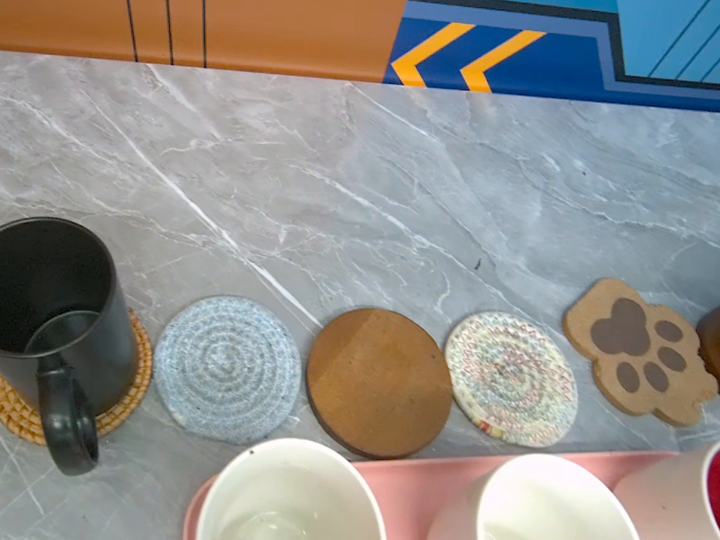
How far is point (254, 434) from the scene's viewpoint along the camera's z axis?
1.024ft

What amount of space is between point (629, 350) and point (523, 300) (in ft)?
0.29

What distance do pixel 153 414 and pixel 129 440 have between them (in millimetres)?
22

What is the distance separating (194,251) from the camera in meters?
0.39

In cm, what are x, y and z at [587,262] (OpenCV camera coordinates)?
(20.6, -0.3, 48.9)

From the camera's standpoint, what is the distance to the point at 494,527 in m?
0.30

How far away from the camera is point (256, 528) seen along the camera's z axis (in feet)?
0.92

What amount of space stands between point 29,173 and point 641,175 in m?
0.61

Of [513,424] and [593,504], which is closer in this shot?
[593,504]

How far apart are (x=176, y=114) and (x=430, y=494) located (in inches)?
15.17

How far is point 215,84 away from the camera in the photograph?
1.637 feet

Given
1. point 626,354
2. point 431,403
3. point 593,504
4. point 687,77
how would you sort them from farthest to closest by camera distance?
point 687,77, point 626,354, point 431,403, point 593,504

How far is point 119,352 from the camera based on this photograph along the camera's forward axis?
10.59 inches

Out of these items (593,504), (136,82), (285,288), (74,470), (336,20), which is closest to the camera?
(74,470)

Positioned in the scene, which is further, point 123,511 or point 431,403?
point 431,403

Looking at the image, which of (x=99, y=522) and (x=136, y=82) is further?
(x=136, y=82)

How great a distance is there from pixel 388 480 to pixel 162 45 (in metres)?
0.46

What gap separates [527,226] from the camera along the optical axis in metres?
0.50

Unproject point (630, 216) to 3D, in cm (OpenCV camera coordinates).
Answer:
(26.5, -4.6, 54.0)

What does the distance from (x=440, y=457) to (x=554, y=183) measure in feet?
1.03

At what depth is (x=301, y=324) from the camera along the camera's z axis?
0.38 m

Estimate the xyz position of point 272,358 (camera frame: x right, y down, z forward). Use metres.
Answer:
(-0.066, 0.061, 0.347)

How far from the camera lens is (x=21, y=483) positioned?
0.26m
